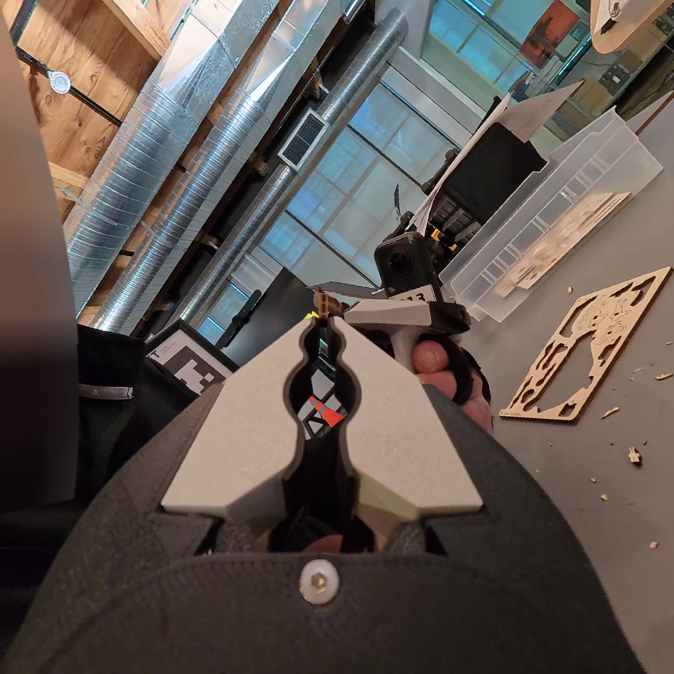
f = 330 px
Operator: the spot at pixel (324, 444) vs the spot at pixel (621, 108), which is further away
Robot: The spot at pixel (621, 108), it's more distant.
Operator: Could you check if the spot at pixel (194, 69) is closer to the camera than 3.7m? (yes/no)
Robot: Yes.
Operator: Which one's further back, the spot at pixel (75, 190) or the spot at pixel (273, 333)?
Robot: The spot at pixel (273, 333) is further.
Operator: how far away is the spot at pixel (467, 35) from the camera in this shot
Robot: Looks like 4.65m.
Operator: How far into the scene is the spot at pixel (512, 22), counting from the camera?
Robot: 4.53m or so.
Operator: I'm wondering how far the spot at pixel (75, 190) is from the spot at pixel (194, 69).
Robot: Approximately 1.38m.
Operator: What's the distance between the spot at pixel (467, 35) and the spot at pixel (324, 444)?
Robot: Around 6.11m, point to point.
